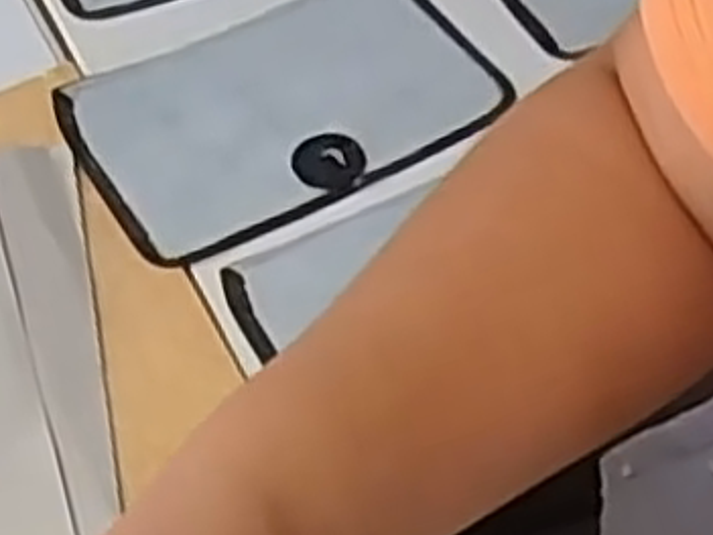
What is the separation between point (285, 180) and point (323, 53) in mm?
88

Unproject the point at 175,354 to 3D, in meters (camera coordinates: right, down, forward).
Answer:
(-0.086, 0.042, 0.628)

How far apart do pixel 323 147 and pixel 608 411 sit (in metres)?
0.386

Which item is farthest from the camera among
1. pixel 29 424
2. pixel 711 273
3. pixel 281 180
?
pixel 281 180

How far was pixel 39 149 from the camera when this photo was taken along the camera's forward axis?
27.30 inches

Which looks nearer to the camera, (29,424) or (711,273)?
(711,273)

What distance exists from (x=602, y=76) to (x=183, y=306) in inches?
12.85

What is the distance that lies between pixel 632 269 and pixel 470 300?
0.047 m

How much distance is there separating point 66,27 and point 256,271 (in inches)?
8.02

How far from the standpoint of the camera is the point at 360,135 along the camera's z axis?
0.707 m

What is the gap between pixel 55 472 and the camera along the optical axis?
59.6cm

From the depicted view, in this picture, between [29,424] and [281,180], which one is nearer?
[29,424]

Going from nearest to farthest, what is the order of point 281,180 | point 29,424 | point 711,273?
point 711,273 < point 29,424 < point 281,180

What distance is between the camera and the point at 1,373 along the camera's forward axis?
62.8 centimetres

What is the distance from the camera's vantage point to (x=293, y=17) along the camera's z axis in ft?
2.490

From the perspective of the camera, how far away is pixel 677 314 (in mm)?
338

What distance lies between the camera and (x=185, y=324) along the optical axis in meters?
0.634

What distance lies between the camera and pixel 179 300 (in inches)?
25.22

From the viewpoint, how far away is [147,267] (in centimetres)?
65.1

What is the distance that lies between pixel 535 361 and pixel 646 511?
0.056m

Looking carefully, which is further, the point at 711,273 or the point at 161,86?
the point at 161,86

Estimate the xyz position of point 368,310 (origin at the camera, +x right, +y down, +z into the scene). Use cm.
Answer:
(0.3, 1.0, 29.6)

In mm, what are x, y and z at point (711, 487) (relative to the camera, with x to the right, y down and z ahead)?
(63, 39, 239)
